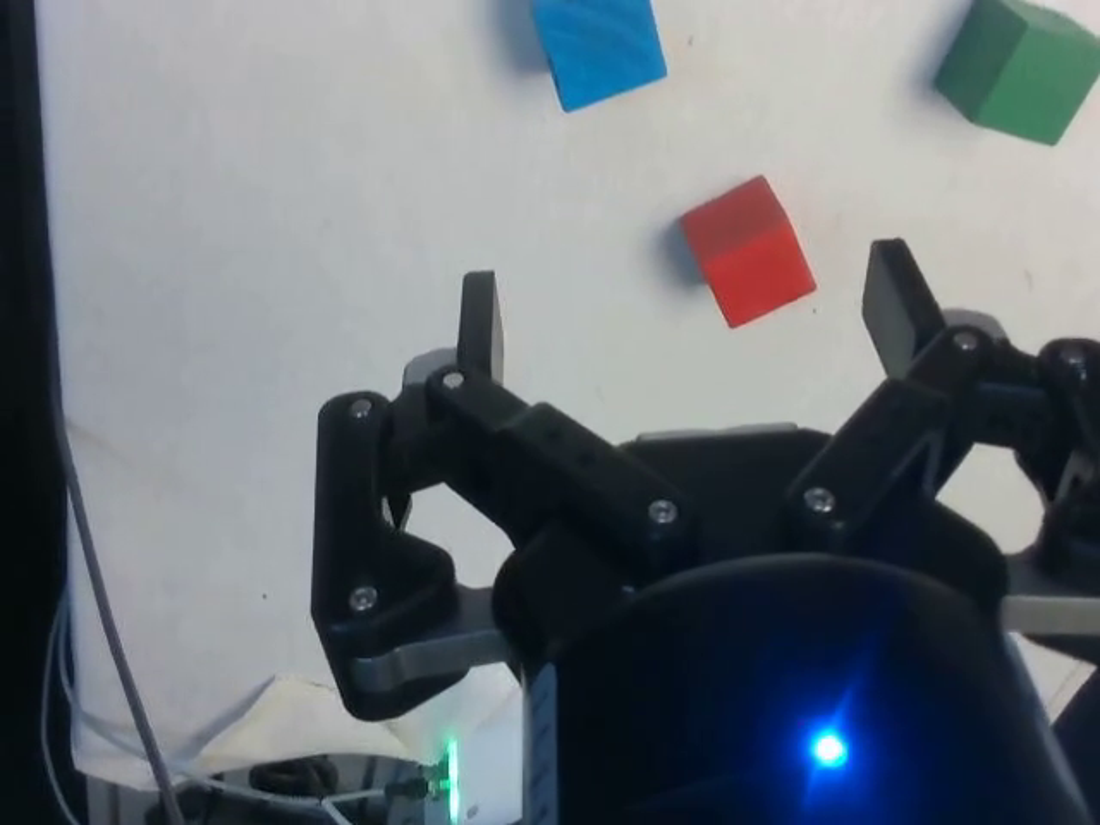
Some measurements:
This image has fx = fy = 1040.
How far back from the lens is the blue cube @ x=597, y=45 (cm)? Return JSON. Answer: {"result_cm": 45.1}
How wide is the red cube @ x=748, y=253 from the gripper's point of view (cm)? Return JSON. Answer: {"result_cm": 5.1}
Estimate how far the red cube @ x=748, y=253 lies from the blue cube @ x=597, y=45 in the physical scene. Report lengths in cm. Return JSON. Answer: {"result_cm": 13.5}
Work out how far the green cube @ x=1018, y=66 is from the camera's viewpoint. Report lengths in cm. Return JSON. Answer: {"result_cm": 48.3}
